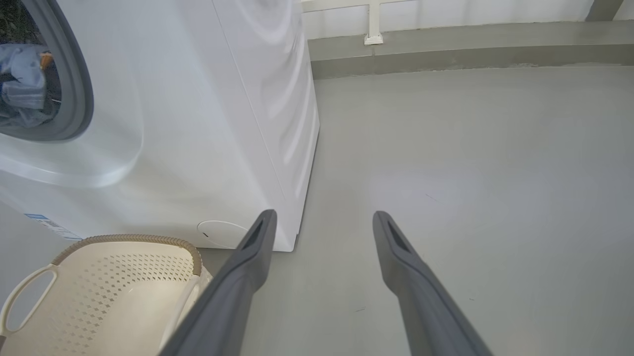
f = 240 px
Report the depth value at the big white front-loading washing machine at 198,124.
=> 239 millimetres
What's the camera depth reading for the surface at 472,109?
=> 673 millimetres
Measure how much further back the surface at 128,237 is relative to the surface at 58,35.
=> 177 millimetres
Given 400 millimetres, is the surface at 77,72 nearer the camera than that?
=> Yep
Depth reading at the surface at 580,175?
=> 478 millimetres
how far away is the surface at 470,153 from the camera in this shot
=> 568 millimetres
